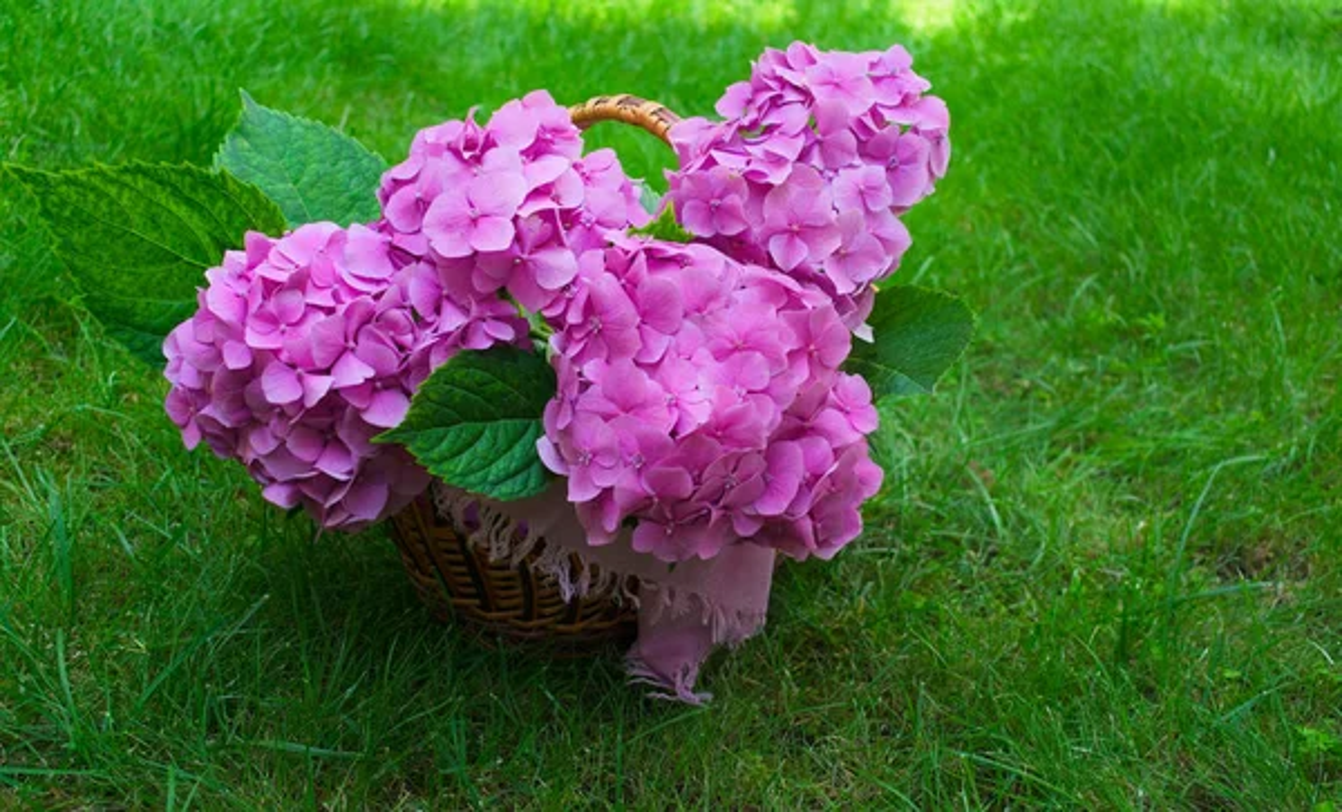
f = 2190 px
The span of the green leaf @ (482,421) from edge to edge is 80 mm.
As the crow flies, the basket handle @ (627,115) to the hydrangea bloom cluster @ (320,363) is 283 mm.
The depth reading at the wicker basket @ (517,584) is 1199 mm.
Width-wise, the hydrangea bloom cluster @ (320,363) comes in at 153 mm.
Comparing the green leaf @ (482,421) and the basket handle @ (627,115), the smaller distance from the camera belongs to the green leaf.
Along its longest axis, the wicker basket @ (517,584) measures 307 mm.
